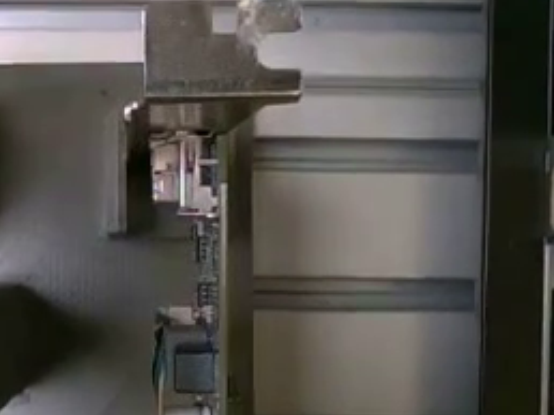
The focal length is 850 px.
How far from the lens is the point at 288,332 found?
24.3cm

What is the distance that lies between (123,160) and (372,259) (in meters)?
0.09

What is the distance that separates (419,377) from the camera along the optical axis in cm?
24.8

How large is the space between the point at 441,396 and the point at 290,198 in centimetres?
7.0

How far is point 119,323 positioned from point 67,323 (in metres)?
0.01

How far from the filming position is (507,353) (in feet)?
0.76

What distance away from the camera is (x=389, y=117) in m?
0.25

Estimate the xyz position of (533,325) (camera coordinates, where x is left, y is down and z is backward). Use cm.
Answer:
(-6.6, 3.1, -23.4)

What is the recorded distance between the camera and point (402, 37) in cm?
25.5

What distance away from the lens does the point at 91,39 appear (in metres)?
0.24

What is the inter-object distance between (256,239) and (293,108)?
0.04 meters

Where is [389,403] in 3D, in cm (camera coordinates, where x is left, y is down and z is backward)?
(-3.1, 5.5, -24.6)

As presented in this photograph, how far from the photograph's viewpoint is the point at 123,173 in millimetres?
196

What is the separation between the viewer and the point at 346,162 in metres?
0.25

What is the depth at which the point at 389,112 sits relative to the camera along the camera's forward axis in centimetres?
25.3

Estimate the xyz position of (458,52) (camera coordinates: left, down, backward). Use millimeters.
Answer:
(-50, -44, -257)

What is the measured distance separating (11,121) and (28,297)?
0.05 m
